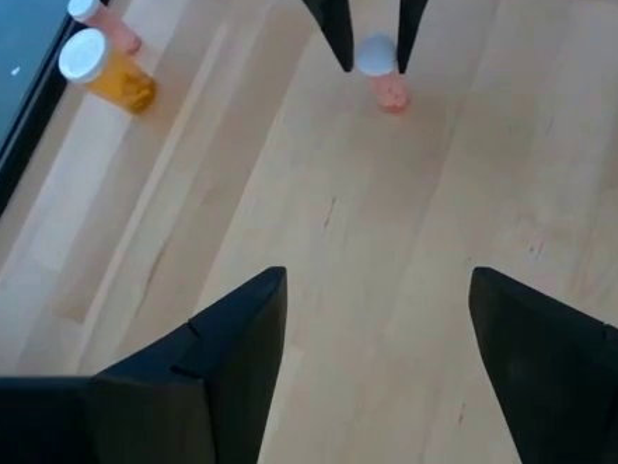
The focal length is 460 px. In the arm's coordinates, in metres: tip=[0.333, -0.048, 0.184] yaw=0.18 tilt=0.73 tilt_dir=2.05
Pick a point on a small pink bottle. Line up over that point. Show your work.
Small pink bottle: pixel (87, 9)
Going straight down, the gripper lands at: (430, 347)
Offset right in the picture ≈ -0.259 m
Offset up in the picture ≈ 0.272 m
Picture right, in the arm's axes = (cos(yaw), sin(yaw)) = (cos(0.18), sin(0.18)) = (0.984, 0.179)
Picture up, in the arm's axes = (-sin(yaw), cos(yaw)) = (-0.179, 0.984)
Move = offset right × picture right + offset up × picture up = -0.259 × (0.984, 0.179) + 0.272 × (-0.179, 0.984) = (-0.304, 0.221) m
Target = tip + move = (0.333, -0.048) + (-0.304, 0.221) = (0.029, 0.173) m
Length of the move = √((-0.304)² + 0.221²) = 0.376 m
Lined up before moving (within 0.02 m)? 0.376 ≥ 0.02, so no
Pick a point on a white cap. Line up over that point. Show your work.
White cap: pixel (84, 55)
Going straight down, the gripper lands at: (430, 347)
Offset right in the picture ≈ -0.248 m
Offset up in the picture ≈ 0.220 m
Picture right, in the arm's axes = (cos(yaw), sin(yaw)) = (cos(0.18), sin(0.18)) = (0.984, 0.179)
Picture up, in the arm's axes = (-sin(yaw), cos(yaw)) = (-0.179, 0.984)
Move = offset right × picture right + offset up × picture up = -0.248 × (0.984, 0.179) + 0.220 × (-0.179, 0.984) = (-0.283, 0.172) m
Target = tip + move = (0.333, -0.048) + (-0.283, 0.172) = (0.050, 0.124) m
Length of the move = √((-0.283)² + 0.172²) = 0.331 m
Lined up before moving (within 0.02 m)? 0.331 ≥ 0.02, so no
